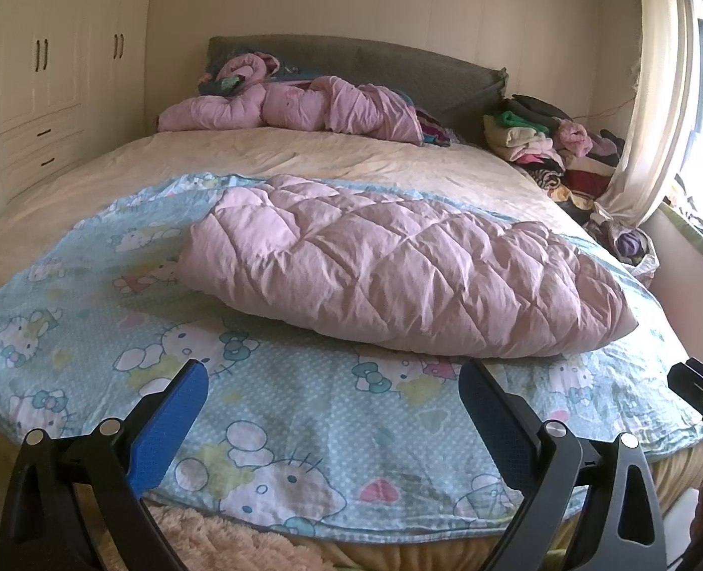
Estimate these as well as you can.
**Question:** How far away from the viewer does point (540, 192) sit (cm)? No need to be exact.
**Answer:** It's roughly 111 cm from the lens.

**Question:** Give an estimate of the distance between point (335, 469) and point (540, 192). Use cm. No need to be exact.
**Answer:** Looks like 134 cm.

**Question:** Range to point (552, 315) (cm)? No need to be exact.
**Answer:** The camera is 28 cm from point (552, 315).

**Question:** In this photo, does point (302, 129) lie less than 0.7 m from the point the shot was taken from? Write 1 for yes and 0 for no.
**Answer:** 0

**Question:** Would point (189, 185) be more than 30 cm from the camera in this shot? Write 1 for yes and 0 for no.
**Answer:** 1

